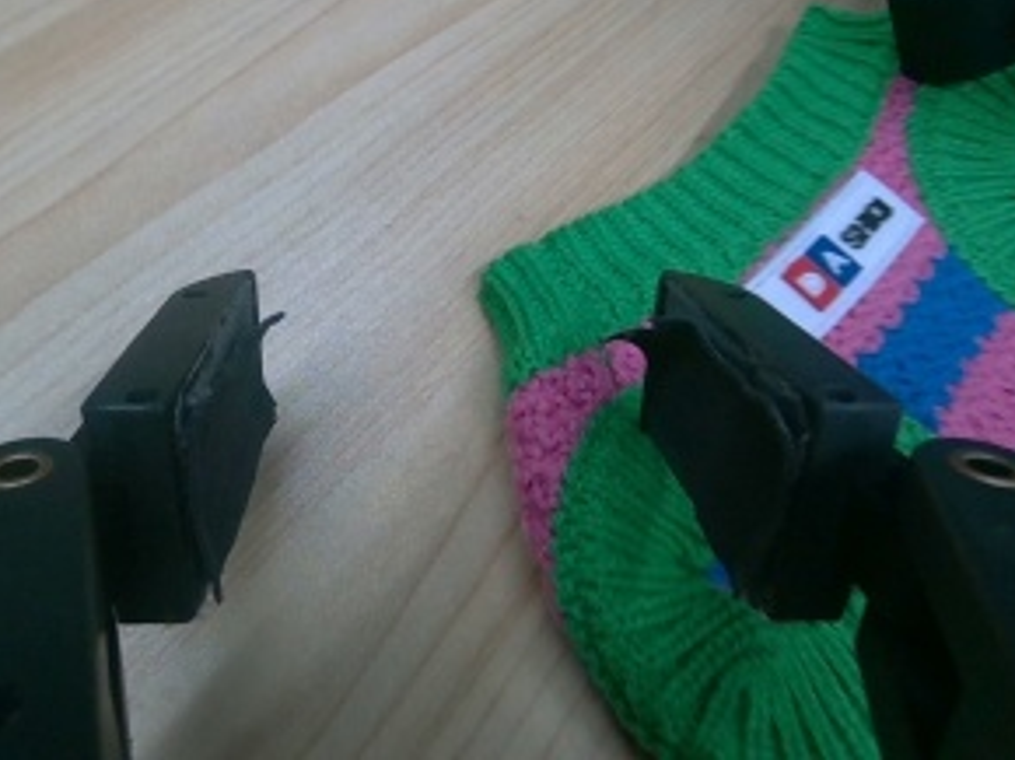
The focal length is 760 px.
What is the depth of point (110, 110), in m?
0.14
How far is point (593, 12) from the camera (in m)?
0.16
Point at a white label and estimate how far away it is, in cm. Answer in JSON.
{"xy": [827, 264], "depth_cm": 12.2}
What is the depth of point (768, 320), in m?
0.08
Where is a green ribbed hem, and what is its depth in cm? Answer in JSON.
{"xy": [568, 285], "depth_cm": 11.4}
